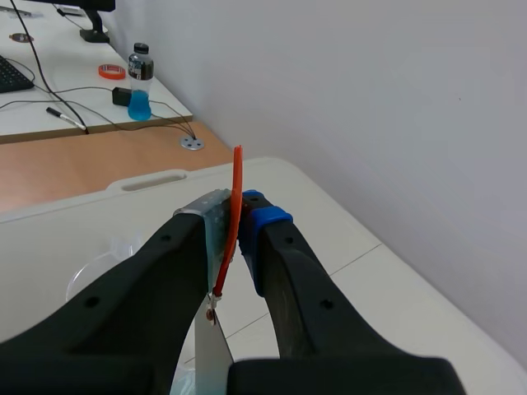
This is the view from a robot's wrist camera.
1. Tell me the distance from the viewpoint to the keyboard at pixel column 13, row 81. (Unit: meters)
0.939 m
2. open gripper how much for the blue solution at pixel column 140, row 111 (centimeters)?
6.1 cm
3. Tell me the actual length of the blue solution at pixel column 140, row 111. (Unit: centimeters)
8.9 cm
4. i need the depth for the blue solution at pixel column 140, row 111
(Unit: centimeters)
99.1 cm
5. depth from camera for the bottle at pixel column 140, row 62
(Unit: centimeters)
88.8 cm
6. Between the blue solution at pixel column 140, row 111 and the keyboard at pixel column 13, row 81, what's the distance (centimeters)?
37.0 cm
